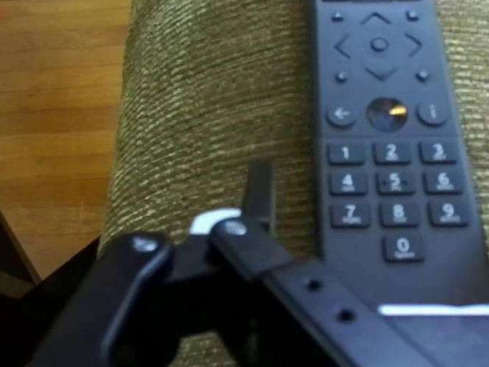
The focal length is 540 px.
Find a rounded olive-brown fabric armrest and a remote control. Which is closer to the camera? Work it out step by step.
Rounded olive-brown fabric armrest: pixel (218, 88), depth: about 21.5 cm
Remote control: pixel (402, 247), depth: about 14.3 cm
Comparison: 14.3 < 21.5
Closer: remote control
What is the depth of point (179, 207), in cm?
19.8
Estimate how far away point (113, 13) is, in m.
1.209
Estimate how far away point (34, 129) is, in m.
1.076
